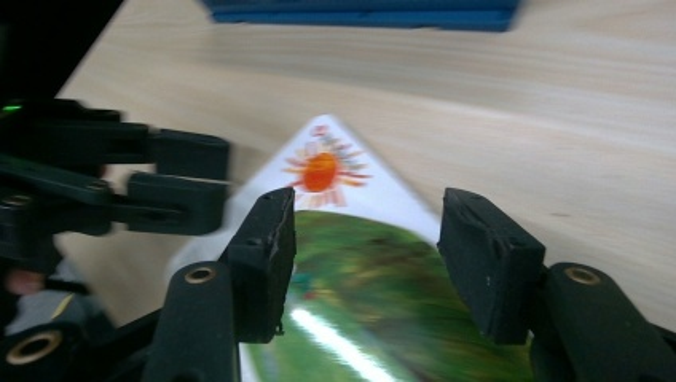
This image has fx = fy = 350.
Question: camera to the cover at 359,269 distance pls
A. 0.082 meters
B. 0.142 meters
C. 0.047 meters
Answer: B.

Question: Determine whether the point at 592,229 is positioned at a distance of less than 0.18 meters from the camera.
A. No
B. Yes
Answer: B.

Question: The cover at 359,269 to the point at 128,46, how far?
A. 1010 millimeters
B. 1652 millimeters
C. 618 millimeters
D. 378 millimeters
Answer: D.

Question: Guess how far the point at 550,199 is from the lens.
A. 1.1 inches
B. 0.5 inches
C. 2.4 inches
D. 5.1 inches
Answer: D.

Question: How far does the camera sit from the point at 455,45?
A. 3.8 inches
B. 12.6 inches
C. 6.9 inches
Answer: C.

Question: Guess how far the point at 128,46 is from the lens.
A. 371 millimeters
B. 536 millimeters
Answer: A.

